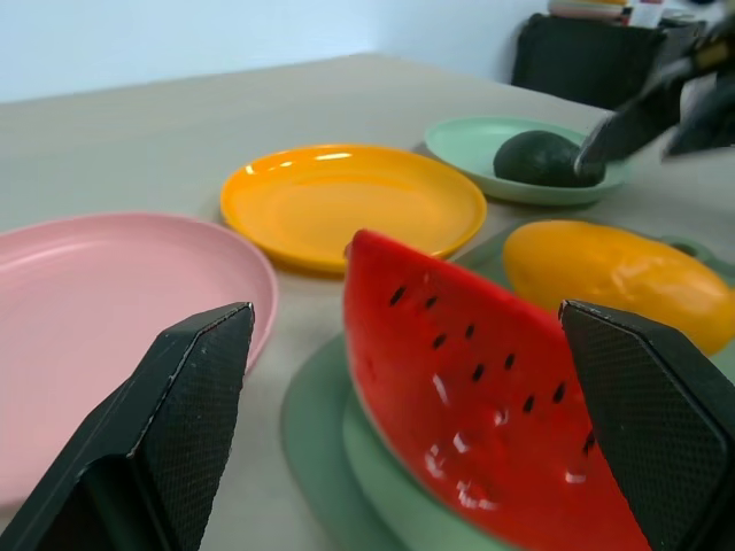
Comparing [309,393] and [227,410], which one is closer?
[227,410]

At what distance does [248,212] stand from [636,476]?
0.951 ft

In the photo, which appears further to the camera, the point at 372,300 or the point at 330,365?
the point at 330,365

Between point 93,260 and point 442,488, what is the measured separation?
24.0 centimetres

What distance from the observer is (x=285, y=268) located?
278 millimetres

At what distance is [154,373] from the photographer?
6.7cm

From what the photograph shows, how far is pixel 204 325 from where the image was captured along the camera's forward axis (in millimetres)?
80

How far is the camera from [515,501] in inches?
5.53

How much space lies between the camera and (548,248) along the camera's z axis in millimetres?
225

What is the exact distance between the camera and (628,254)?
206 mm

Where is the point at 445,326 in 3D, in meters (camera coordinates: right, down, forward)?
(0.025, 0.016, 0.150)

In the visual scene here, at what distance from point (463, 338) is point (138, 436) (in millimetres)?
108

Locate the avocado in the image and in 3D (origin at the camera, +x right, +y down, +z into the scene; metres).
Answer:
(540,156), at (0.139, -0.098, 0.364)

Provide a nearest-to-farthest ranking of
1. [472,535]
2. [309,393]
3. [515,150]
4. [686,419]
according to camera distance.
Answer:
[686,419] < [472,535] < [309,393] < [515,150]

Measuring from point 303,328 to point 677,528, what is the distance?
18.7cm

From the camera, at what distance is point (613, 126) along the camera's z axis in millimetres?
269

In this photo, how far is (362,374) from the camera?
0.17m

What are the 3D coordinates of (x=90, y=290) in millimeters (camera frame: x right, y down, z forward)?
(-155, 7, 250)
